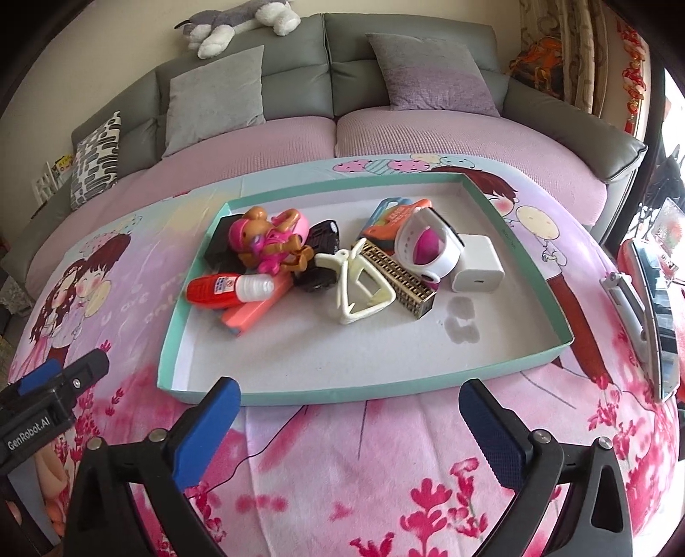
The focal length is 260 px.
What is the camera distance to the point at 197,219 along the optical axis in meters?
0.32

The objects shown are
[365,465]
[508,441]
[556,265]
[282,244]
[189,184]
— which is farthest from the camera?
[189,184]

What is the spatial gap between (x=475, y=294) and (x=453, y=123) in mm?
593

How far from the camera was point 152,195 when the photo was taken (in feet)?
1.53

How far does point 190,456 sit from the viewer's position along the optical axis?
0.203 ft

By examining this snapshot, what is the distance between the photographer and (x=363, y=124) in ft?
1.86

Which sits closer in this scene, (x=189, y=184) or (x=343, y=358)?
(x=343, y=358)

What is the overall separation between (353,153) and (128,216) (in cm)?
50.4

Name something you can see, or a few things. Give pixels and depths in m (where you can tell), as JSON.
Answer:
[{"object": "pink toy dog", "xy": [266, 240], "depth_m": 0.183}, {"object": "white charger", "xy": [478, 264], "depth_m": 0.178}, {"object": "cream hair clip", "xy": [360, 283]}, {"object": "grey sofa", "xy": [300, 56]}, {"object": "red glue bottle", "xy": [218, 289], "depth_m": 0.174}, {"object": "teal-rimmed tray", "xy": [206, 388]}]

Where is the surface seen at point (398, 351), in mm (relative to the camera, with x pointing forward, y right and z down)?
(174, 35, 33)

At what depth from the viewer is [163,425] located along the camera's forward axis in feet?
0.48

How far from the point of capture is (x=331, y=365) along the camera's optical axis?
0.571 ft

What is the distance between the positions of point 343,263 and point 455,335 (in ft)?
0.31

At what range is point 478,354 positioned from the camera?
0.17 m

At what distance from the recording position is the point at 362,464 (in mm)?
131

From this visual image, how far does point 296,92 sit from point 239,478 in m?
1.07

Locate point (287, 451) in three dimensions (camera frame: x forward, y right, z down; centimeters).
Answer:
(13.8, -3.6, 9.0)

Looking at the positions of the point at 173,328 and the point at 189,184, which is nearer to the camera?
the point at 173,328
